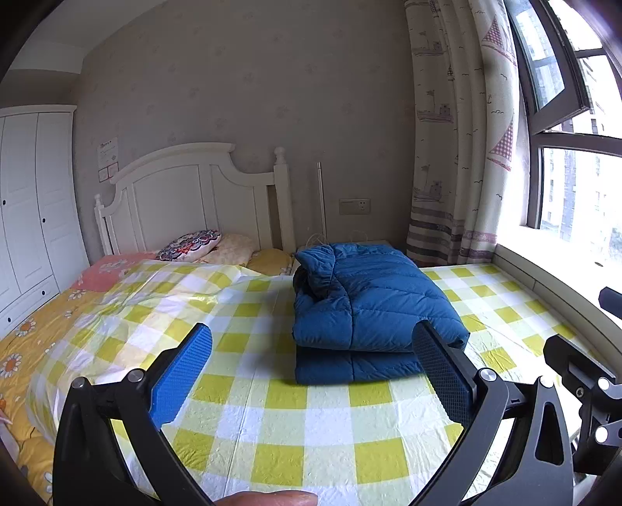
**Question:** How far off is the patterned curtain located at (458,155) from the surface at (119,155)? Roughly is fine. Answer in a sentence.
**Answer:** They're about 80 inches apart.

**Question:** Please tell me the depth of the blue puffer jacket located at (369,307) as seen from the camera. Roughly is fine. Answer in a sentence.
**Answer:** It's about 12 inches away.

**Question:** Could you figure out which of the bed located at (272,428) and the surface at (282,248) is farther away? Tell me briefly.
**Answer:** The surface at (282,248), by depth.

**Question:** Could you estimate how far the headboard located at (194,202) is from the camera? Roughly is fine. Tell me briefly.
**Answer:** Maybe 50 inches.

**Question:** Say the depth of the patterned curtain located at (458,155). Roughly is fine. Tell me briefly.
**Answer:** Maybe 29 inches.

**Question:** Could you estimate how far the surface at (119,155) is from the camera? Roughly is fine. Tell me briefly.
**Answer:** 47 inches or so.

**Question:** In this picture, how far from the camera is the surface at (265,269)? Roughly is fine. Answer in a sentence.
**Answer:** It's 44 inches away.

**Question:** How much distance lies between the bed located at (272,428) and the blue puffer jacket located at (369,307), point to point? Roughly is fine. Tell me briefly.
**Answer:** Around 8 inches.

